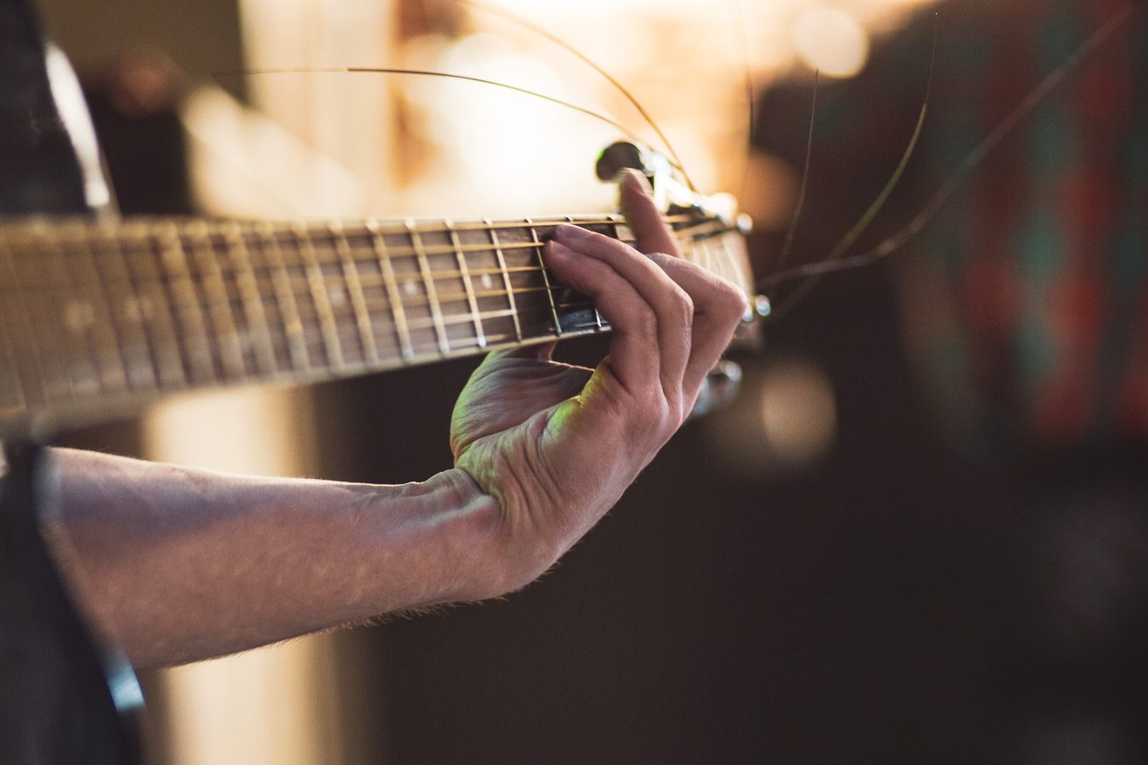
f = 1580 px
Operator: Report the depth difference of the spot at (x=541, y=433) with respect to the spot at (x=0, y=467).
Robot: 11.5 cm.
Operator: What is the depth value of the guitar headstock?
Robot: 69.2 cm.
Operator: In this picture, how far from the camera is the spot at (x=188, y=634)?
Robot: 74.3 cm.
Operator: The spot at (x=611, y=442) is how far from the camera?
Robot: 67.5 cm.
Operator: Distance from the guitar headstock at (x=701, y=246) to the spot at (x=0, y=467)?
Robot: 31.6 cm.
